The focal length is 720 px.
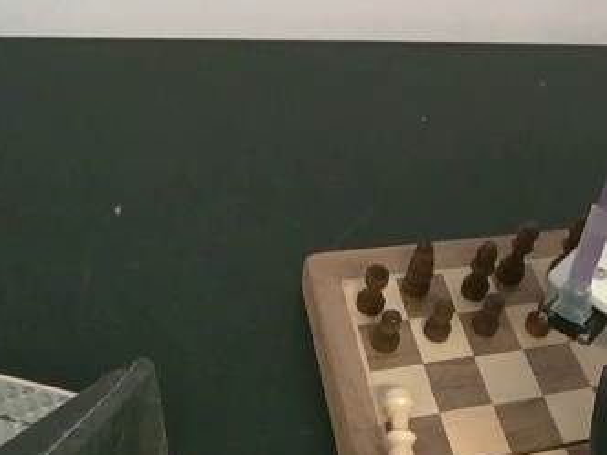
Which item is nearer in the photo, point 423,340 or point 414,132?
point 423,340

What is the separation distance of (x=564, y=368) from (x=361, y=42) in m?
0.36

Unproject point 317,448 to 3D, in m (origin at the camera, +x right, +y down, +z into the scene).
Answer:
(0.008, 0.116, 0.392)

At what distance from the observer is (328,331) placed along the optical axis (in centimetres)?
41.1

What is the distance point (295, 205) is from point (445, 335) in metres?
0.15

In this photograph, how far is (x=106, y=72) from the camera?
0.59 metres

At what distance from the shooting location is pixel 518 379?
0.40 m

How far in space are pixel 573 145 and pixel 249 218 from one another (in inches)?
10.96

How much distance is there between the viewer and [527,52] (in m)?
0.66

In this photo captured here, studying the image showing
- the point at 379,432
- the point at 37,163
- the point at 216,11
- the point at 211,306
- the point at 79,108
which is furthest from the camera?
the point at 216,11

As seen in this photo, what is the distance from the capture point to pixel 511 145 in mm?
567

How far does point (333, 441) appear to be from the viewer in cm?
39.5

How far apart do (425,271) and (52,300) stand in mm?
219

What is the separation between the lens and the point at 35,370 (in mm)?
411

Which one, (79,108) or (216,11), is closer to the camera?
(79,108)

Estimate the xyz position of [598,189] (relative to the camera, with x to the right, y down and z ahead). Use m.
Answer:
(0.231, -0.029, 0.541)

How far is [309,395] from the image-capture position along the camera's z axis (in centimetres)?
41.2

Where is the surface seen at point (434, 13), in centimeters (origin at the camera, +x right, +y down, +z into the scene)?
(12.6, -20.6, 66.9)

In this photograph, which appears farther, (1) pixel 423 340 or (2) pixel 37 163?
(2) pixel 37 163

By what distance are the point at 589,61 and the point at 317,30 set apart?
26.6 cm

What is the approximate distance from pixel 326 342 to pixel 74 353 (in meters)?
0.14

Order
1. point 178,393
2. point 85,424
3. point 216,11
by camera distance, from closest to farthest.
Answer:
1. point 85,424
2. point 178,393
3. point 216,11

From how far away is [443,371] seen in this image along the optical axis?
0.40m
